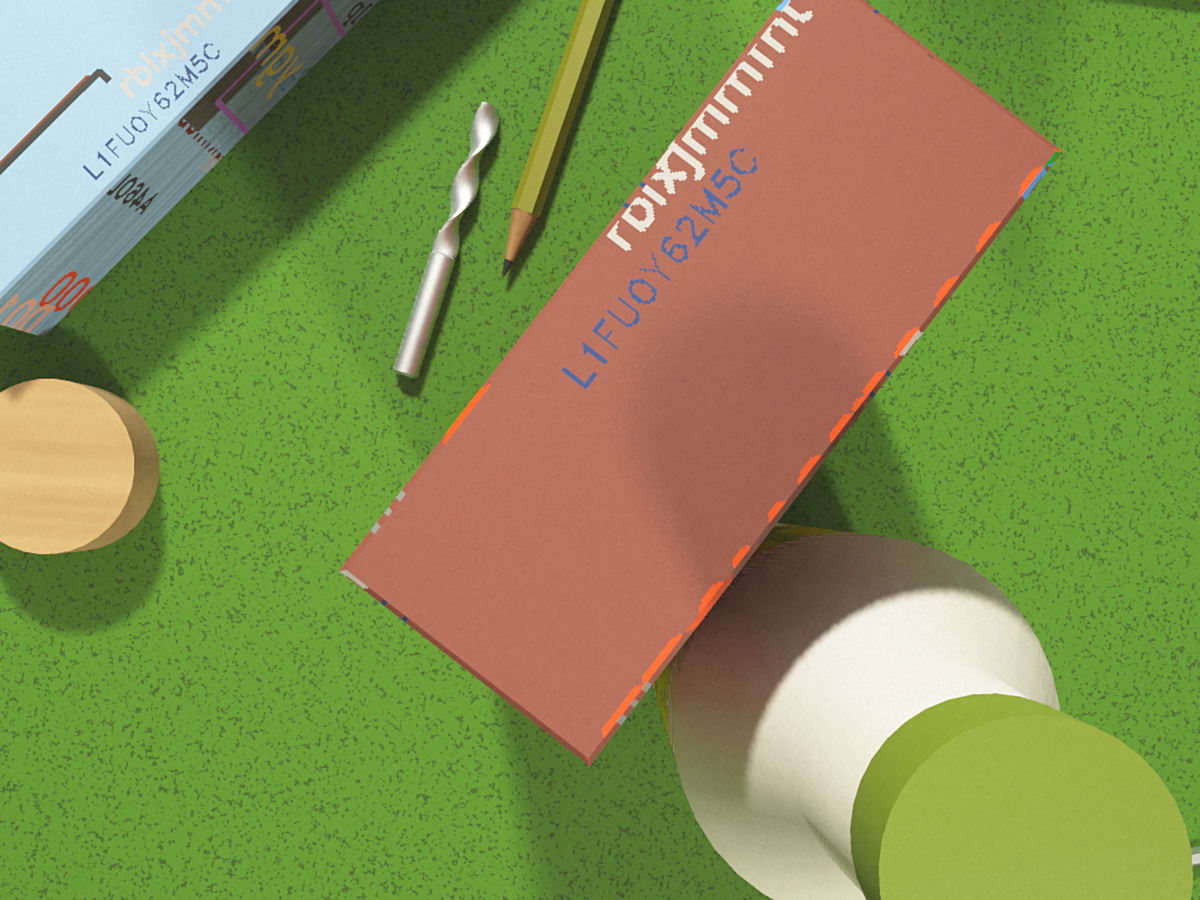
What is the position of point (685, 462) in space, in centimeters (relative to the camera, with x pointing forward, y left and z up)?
(19.9, -1.1, -0.2)

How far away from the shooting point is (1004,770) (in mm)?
149

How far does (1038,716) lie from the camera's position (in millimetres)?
149

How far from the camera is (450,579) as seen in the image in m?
0.199

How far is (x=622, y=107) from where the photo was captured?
38.4 centimetres

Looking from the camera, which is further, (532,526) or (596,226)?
(596,226)

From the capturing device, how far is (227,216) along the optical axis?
383 mm

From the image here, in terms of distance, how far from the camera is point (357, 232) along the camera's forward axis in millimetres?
383

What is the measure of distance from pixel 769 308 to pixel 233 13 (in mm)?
193

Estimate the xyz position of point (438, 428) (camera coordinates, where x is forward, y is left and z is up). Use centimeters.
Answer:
(38.1, 3.9, 0.5)

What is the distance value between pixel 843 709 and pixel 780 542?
8.0 centimetres

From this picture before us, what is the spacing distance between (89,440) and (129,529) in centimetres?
2.8

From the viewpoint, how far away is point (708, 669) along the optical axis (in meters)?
0.234

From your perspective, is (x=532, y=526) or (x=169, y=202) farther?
(x=169, y=202)

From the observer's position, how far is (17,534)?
0.359 m

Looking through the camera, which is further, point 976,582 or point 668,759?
point 668,759
